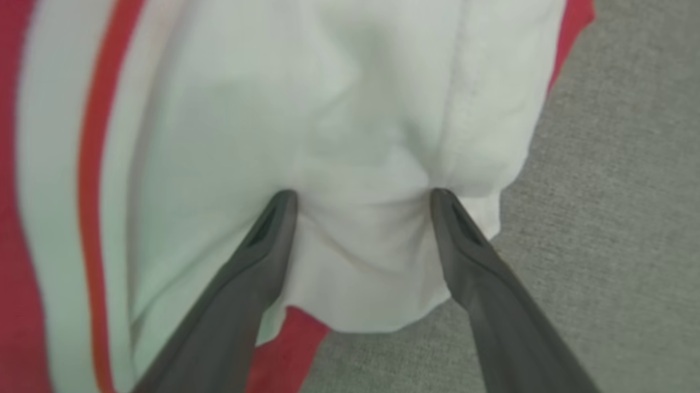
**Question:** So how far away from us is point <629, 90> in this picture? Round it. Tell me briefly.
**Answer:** Point <629, 90> lies at roughly 9 cm from the camera.

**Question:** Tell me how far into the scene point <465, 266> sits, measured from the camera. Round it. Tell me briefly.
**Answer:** In camera coordinates, point <465, 266> has a depth of 8 cm.

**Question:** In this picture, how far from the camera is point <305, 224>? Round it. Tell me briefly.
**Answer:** The image puts point <305, 224> at a depth of 10 cm.

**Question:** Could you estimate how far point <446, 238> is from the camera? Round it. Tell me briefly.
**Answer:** The z-distance from the camera to point <446, 238> is 9 cm.

